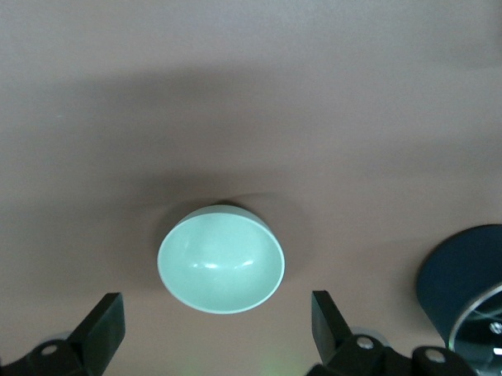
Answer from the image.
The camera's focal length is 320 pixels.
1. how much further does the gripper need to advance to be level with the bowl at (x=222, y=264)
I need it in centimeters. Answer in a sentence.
Measured along the approach axis, the fingertips are short of the bowl at (x=222, y=264) by 21.6 centimeters.
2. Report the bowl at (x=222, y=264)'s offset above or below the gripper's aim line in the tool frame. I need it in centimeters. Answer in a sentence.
The gripper's vertical error to the bowl at (x=222, y=264), expressed in its own frame, is 6.9 centimeters down.
